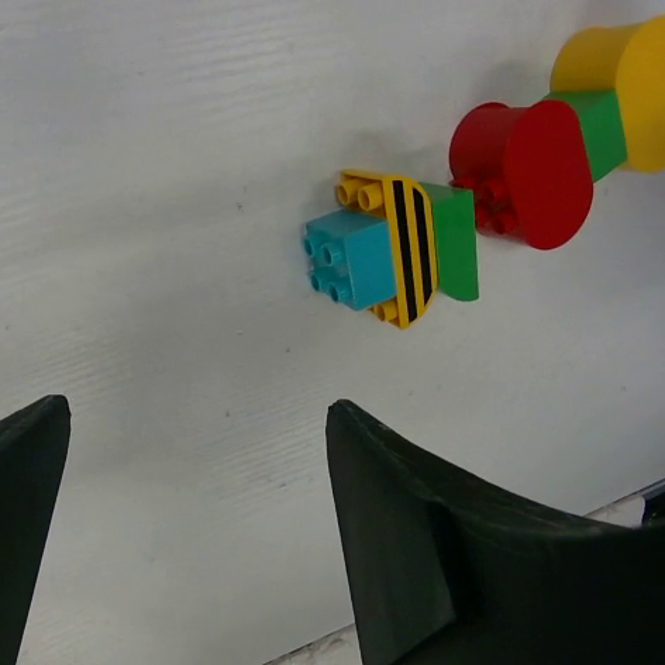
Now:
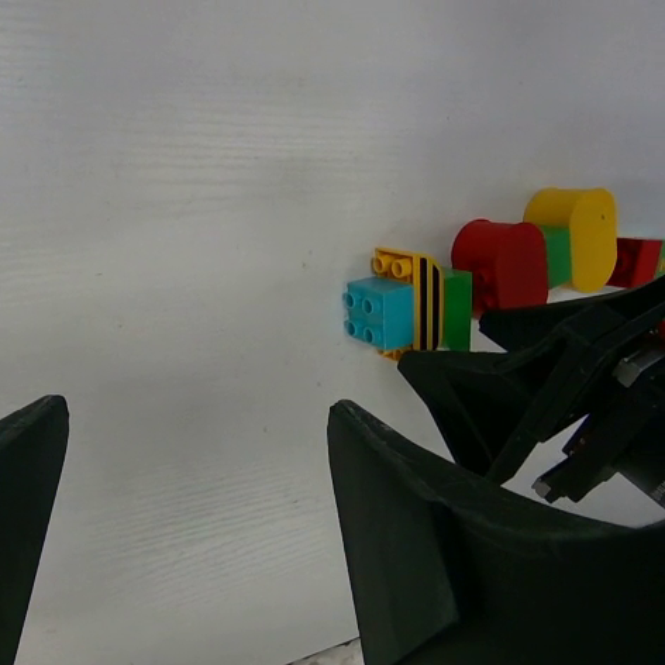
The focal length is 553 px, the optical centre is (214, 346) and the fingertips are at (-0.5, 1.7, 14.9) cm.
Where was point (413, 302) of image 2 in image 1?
[390, 242]
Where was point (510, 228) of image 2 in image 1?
[524, 115]
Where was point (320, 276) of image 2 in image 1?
[265, 221]
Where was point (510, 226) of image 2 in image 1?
[524, 110]
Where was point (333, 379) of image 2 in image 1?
[305, 342]
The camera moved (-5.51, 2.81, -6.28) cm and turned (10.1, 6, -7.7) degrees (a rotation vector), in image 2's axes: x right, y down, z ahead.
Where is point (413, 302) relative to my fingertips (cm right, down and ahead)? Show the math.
Same point in image 1: (390, 242)
Lens distortion: small
Without the rotation = (390, 242) rotated by (-10.1, -6, 7.7) degrees = (332, 362)
Disparity in x = 332 - 413 = -81 px
Pixels from centre = 332 - 214 = 118 px
Depth = (focal length * move right - pixels from centre * move ahead) / disparity = (553 * (-5.51) - 118 * (-6.28)) / (-81) = (-3047.03 - (-741.04)) / (-81) = -2305.99 / (-81) = 28.5 cm
Right of the camera = (x - centre x) * depth / focal length = (413 - 214) * 28.5 / 553 = 10.3 cm
Down from the camera = (y - centre y) * depth / focal length = (302 - 346) * 28.5 / 553 = -2.3 cm
Offset = (right, down, depth) - fingertips = (10.3, -2.3, 28.5) - (-0.5, 1.7, 14.9) = (10.8, -4.0, 13.6) cm
Would closing now pinch that exact spot? no
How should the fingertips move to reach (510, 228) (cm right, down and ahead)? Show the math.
Same point in image 1: (524, 115)
Lens distortion: small
Without the rotation = (524, 115) rotated by (-10.1, -6, 7.7) degrees = (458, 266)
Disparity in x = 458 - 510 = -52 px
Pixels from centre = 458 - 214 = 244 px
Depth = (focal length * move right - pixels from centre * move ahead) / disparity = (553 * (-5.51) - 244 * (-6.28)) / (-52) = (-3047.03 - (-1532.32)) / (-52) = -1514.71 / (-52) = 29.1 cm
Right of the camera ≈ 15.7 cm
Down from the camera ≈ -6.3 cm
Offset = (right, down, depth) - fingertips = (15.7, -6.3, 29.1) - (-0.5, 1.7, 14.9) = (16.2, -8.0, 14.2) cm
Would closing now pinch that exact spot? no
